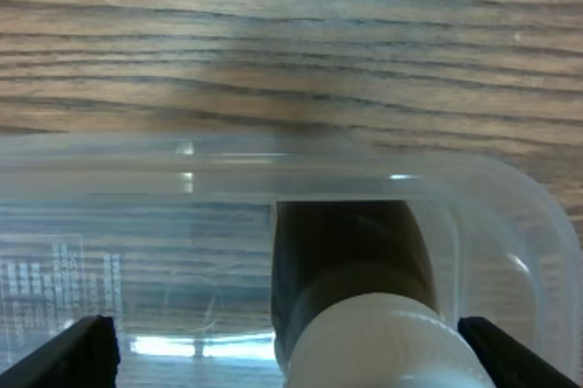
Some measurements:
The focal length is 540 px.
gripper has to go left to reach the white cap?
[a] No
[b] Yes
[a] No
